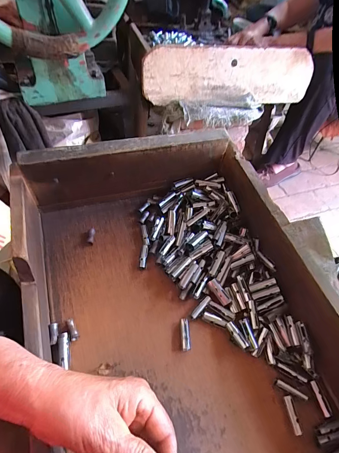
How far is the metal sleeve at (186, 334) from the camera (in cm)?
35.8
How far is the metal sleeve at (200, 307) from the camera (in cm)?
37.6
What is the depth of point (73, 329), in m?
0.342
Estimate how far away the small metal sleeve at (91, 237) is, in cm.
42.3
